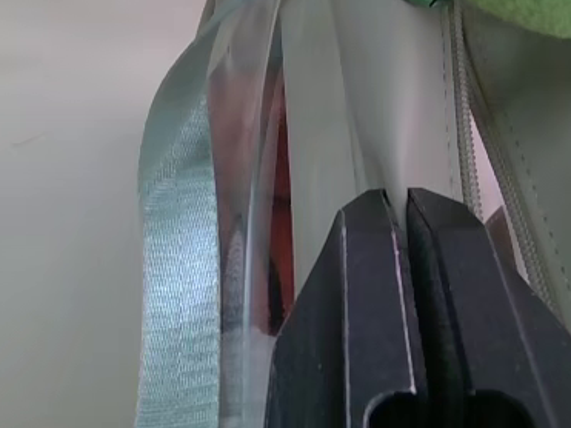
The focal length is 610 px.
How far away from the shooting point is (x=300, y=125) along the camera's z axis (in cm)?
12.0

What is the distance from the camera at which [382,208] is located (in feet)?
0.273

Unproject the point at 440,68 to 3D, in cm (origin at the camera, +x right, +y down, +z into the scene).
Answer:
(2.7, -2.5, 10.3)

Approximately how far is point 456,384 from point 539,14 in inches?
2.83

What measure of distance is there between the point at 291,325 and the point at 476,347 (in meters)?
0.020

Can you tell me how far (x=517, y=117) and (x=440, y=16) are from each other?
0.025 m

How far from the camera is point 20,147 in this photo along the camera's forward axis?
23.3 centimetres

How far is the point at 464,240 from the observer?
72mm

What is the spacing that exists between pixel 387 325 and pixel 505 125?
0.067 metres

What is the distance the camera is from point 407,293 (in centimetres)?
6.8

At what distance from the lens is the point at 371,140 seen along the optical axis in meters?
0.095

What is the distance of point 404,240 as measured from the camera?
0.081m

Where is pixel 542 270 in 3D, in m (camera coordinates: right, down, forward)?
(0.044, 0.010, 0.101)

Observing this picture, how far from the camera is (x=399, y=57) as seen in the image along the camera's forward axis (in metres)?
0.100

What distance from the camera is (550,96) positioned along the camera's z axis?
112mm

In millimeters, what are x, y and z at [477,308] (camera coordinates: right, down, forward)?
(20, 10, 64)

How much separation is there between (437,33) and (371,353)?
0.065 m
